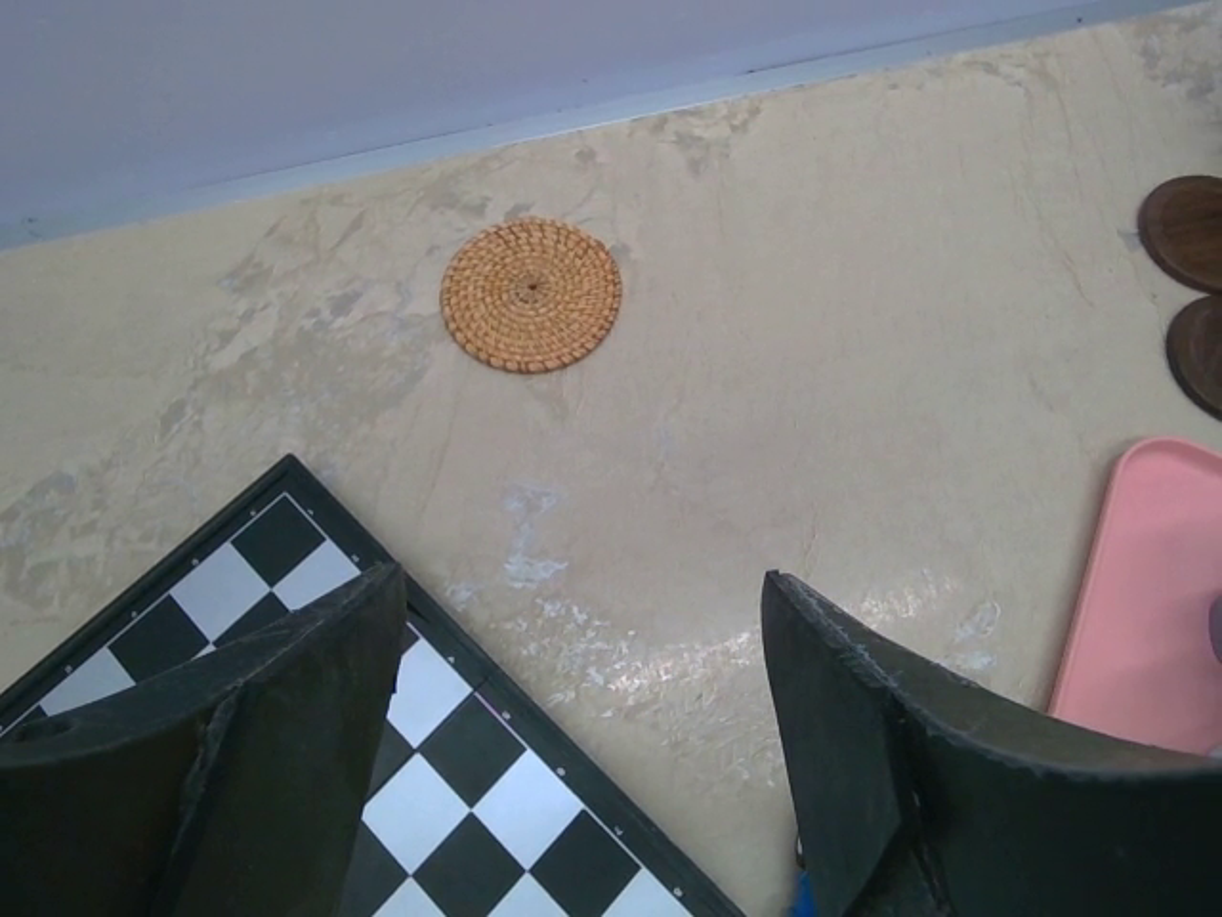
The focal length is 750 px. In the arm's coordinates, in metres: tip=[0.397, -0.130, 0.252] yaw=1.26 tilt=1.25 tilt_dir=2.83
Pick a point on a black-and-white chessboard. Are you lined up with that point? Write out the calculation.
Black-and-white chessboard: at (489, 816)
Spot straight below the gripper: (607, 706)
Gap right in the image ≈ -0.051 m
Gap up in the image ≈ -0.049 m
Image right, in the arm's axes = (cos(yaw), sin(yaw)) = (cos(1.26), sin(1.26)) = (0.306, 0.952)
Image up, in the arm's axes = (-sin(yaw), cos(yaw)) = (-0.952, 0.306)
Move = gap right × image right + gap up × image up = -0.051 × (0.306, 0.952) + (-0.049) × (-0.952, 0.306) = (0.031, -0.064) m
New position = tip + move = (0.397, -0.130) + (0.031, -0.064) = (0.428, -0.194) m
Distance to move = √(0.031² + (-0.064)²) = 0.071 m
Lined up (within 0.02 m)? 0.071 ≥ 0.02, so no
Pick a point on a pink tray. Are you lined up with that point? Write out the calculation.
Pink tray: at (1138, 679)
Spot straight below the gripper: (607, 706)
Gap right in the image ≈ 0.268 m
Gap up in the image ≈ 0.010 m
Image right, in the arm's axes = (cos(yaw), sin(yaw)) = (cos(1.26), sin(1.26)) = (0.306, 0.952)
Image up, in the arm's axes = (-sin(yaw), cos(yaw)) = (-0.952, 0.306)
Move = gap right × image right + gap up × image up = 0.268 × (0.306, 0.952) + 0.010 × (-0.952, 0.306) = (0.072, 0.258) m
New position = tip + move = (0.397, -0.130) + (0.072, 0.258) = (0.469, 0.128) m
Distance to move = √(0.072² + 0.258²) = 0.268 m
Lined up (within 0.02 m)? 0.268 ≥ 0.02, so no
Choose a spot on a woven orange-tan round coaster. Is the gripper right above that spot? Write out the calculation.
Woven orange-tan round coaster: at (531, 291)
Spot straight below the gripper: (607, 706)
Gap right in the image ≈ -0.045 m
Gap up in the image ≈ 0.235 m
Image right, in the arm's axes = (cos(yaw), sin(yaw)) = (cos(1.26), sin(1.26)) = (0.306, 0.952)
Image up, in the arm's axes = (-sin(yaw), cos(yaw)) = (-0.952, 0.306)
Move = gap right × image right + gap up × image up = -0.045 × (0.306, 0.952) + 0.235 × (-0.952, 0.306) = (-0.237, 0.029) m
New position = tip + move = (0.397, -0.130) + (-0.237, 0.029) = (0.160, -0.101) m
Distance to move = √((-0.237)² + 0.029²) = 0.239 m
Lined up (within 0.02 m)? 0.239 ≥ 0.02, so no
